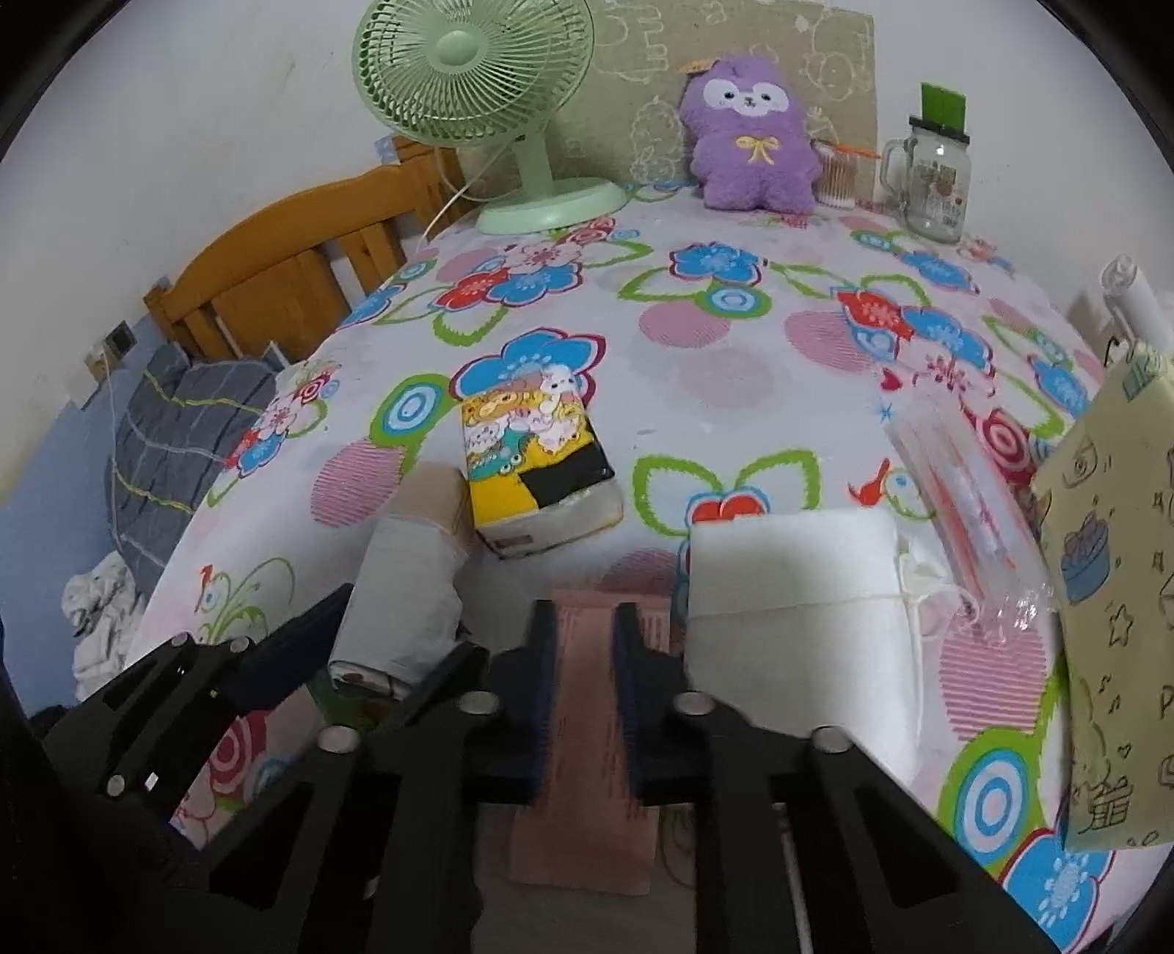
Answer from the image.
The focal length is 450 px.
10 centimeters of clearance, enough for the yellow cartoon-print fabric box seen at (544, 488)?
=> yes
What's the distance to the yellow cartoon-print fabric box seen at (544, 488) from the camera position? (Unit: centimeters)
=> around 15.3 centimeters
